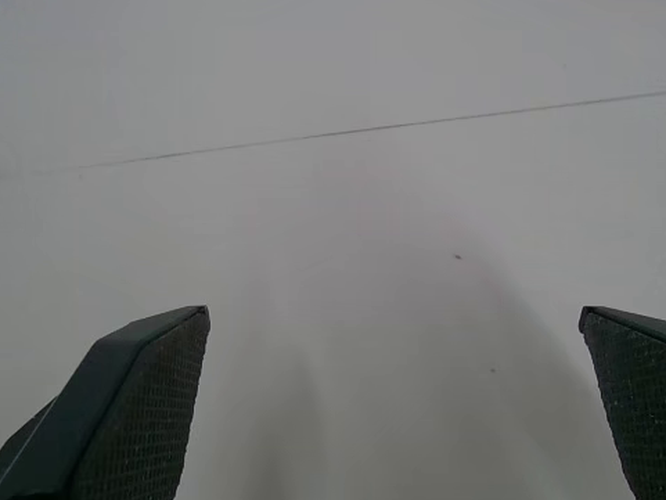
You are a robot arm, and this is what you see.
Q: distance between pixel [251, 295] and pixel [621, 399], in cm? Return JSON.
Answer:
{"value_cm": 9.4}
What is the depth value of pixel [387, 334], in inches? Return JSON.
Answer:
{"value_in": 5.4}
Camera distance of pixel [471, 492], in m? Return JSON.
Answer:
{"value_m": 0.104}
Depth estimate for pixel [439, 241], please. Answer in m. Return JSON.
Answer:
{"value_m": 0.156}
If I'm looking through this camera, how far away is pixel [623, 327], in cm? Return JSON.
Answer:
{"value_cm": 8.6}
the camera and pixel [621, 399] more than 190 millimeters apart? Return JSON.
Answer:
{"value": false}
